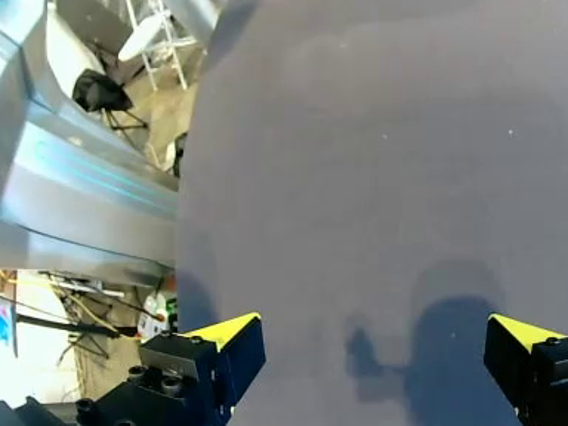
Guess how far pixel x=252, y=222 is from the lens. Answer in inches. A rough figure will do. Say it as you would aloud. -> Twelve inches
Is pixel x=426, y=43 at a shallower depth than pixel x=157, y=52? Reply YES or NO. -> YES
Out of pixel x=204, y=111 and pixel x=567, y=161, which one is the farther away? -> Pixel x=204, y=111
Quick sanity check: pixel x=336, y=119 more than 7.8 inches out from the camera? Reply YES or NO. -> YES
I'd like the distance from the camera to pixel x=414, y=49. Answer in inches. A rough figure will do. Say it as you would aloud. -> Ten inches
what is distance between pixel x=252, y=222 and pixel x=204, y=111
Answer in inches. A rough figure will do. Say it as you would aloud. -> Seven inches
